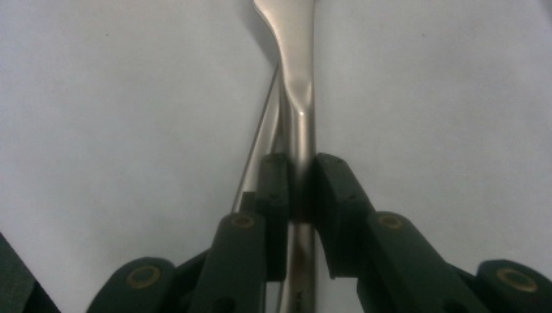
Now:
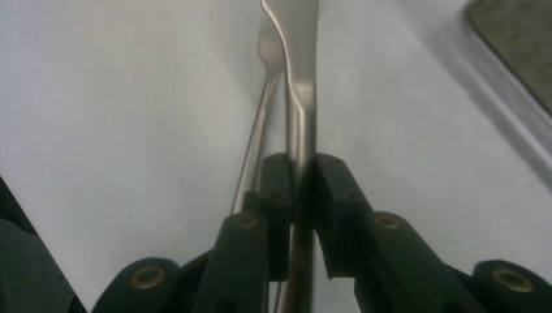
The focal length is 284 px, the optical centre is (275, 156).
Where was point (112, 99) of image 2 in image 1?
[71, 18]
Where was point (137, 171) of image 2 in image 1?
[110, 125]
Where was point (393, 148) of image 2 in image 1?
[457, 121]
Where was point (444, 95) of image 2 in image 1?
[539, 54]
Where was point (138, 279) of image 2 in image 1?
on the gripper
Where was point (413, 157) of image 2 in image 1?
[480, 135]
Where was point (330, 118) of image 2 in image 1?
[379, 72]
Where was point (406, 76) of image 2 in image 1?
[492, 21]
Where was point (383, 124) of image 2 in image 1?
[449, 88]
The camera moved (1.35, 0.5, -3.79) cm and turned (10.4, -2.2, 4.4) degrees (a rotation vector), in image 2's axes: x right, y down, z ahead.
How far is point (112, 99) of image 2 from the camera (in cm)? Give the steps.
Same point in image 1: (71, 18)
Lens distortion: small
Without the rotation = (71, 18) rotated by (-10.4, 2.2, -4.4) degrees = (92, 94)
Parallax in x = 92 - 112 = -20 px
Pixels from centre = 92 - 275 = -183 px
Depth = (focal length · move right - pixels from centre · move ahead) / parallax = (284 · 1.35 - (-183) · (-3.79)) / (-20) = (383.4 - 693.57) / (-20) = -310.17 / (-20) = 15.5 cm
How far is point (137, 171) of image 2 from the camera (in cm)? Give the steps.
Same point in image 1: (110, 125)
Lens distortion: small
Without the rotation = (110, 125) rotated by (-10.4, 2.2, -4.4) degrees = (124, 189)
Parallax in y = 189 - 171 = 18 px
Pixels from centre = 189 - 156 = 33 px
Depth = (focal length · move down - pixels from centre · move ahead) / parallax = (284 · 0.5 - 33 · (-3.79)) / 18 = (142 - (-125.07)) / 18 = 267.07 / 18 = 14.8 cm
